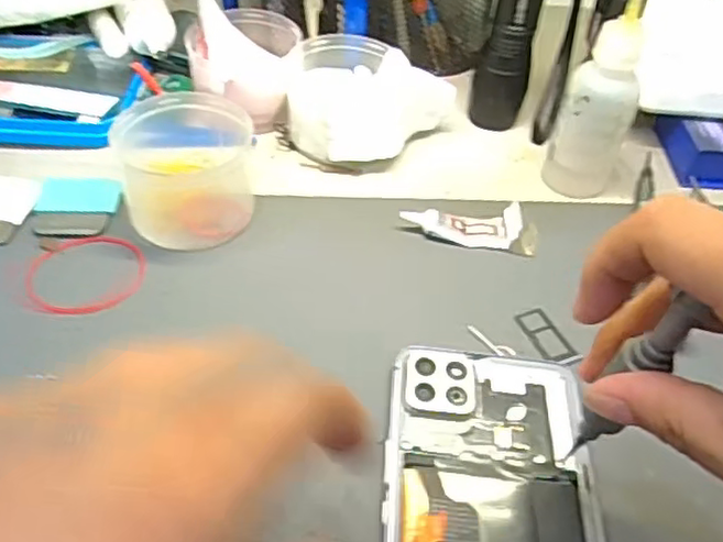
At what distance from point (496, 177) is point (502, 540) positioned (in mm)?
214

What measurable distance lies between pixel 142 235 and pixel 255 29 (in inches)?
7.43

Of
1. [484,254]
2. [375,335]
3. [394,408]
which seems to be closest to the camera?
[394,408]

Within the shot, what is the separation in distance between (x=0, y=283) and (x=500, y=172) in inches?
10.46

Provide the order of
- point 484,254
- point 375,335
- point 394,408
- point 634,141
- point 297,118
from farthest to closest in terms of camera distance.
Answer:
1. point 634,141
2. point 297,118
3. point 484,254
4. point 375,335
5. point 394,408

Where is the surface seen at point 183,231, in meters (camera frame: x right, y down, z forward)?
(-0.087, -0.019, 0.337)

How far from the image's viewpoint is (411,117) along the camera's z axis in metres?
0.397

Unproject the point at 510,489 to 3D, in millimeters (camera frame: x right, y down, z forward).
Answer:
(53, 78, 253)

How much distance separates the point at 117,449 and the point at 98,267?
0.215 metres

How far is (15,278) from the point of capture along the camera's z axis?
1.027ft

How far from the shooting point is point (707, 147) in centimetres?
38.9

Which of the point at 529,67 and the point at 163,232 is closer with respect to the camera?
the point at 163,232

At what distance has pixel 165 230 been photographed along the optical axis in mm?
336

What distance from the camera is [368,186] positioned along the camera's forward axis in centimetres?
38.1

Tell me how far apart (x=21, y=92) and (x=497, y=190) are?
0.287 meters

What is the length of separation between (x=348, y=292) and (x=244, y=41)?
0.597ft

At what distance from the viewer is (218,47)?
0.403 meters

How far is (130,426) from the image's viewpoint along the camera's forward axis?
0.129 m

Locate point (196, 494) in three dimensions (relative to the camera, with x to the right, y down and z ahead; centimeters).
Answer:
(-2.9, 4.0, 12.4)

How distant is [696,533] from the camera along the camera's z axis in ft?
0.854

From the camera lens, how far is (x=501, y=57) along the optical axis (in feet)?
1.326

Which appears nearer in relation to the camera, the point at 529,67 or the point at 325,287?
the point at 325,287

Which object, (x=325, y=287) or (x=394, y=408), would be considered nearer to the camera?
(x=394, y=408)
